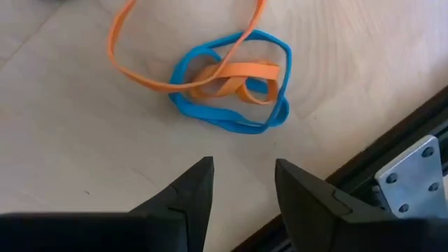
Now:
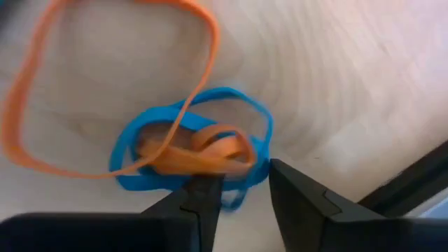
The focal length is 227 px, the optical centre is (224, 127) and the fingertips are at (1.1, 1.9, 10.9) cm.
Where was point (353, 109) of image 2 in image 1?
[345, 78]
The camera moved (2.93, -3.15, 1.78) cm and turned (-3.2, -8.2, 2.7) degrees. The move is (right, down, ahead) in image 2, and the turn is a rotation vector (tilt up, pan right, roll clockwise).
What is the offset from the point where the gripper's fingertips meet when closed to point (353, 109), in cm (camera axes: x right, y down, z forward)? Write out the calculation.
Match in image 1: (345, 78)
Lens distortion: small
With the camera's turn undone = (345, 78) rotated by (3.2, 8.2, -2.7) degrees = (390, 52)
Shift in y = 52 - 109 = -57 px
Pixels from centre = 52 - 127 = -75 px
Depth = (focal length * move down - pixels from centre * move ahead) / shift = (227 * (-3.15) - (-75) * 1.78) / (-57) = (-715.05 - (-133.5)) / (-57) = -581.55 / (-57) = 10.2 cm
Right of the camera = (x - centre x) * depth / focal length = (353 - 224) * 10.2 / 227 = 5.8 cm
Down from the camera = (y - centre y) * depth / focal length = (109 - 127) * 10.2 / 227 = -0.8 cm
From the fingertips = (right, down, depth) - fingertips = (5.8, -0.8, 10.2) - (1.1, 1.9, 10.9) = (4.7, -2.7, -0.7) cm
Between the fingers? no
